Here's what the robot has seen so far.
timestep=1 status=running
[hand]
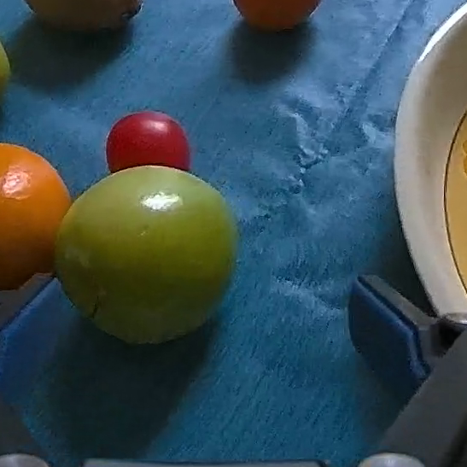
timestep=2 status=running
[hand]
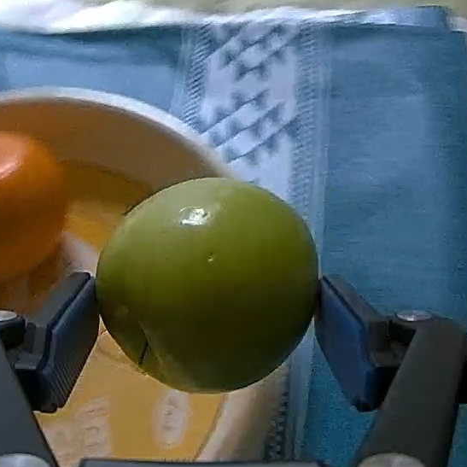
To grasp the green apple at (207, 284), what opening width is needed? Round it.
approximately 5 centimeters
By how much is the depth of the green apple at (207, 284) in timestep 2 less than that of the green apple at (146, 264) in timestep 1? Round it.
5 centimeters
